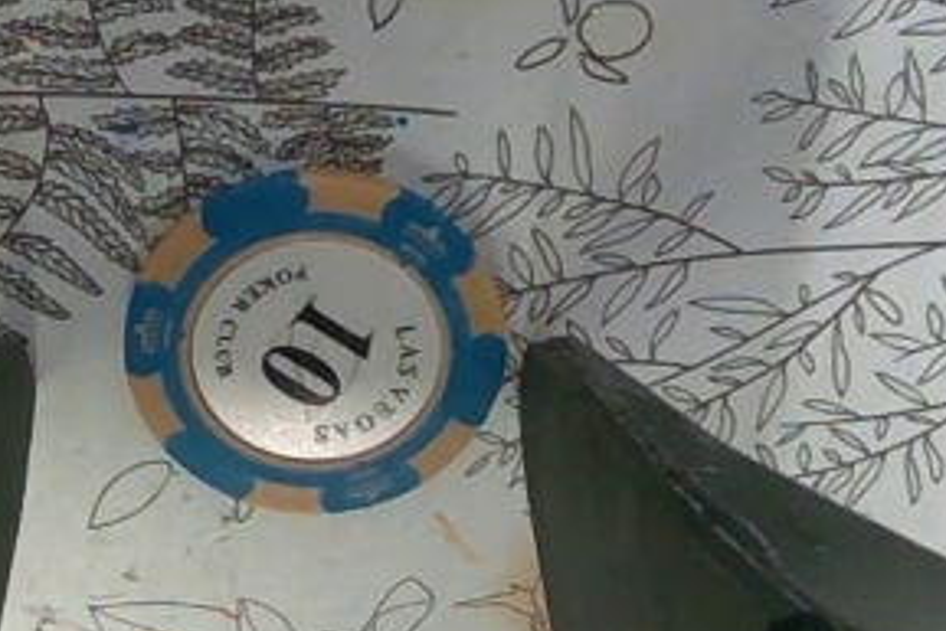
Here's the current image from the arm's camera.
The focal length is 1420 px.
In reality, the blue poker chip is 40mm wide.
